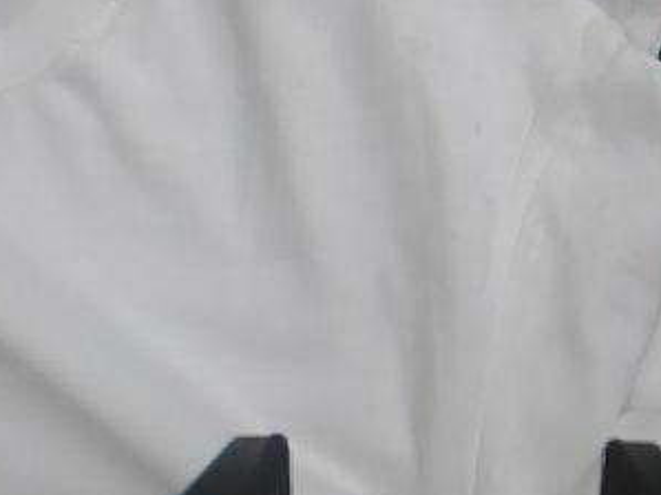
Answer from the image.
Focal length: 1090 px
Prompt: What's the camera depth reading for point [312, 199]?
Response: Estimated at 13.4 inches.

Prompt: Please tell me the depth of the T-shirt seen at [169, 191] as seen from the camera.
Response: It's roughly 13.9 inches from the lens.

Prompt: If you stretched a string from the T-shirt seen at [169, 191] straight to point [195, 29], how long would it be?
Response: I get 2.1 inches.

Prompt: Report the point-to-point distance between point [164, 390] and point [354, 310].
Response: 2.6 inches or so.

Prompt: I'd like the distance from the camera to point [175, 9].
Response: It's 14.1 inches away.

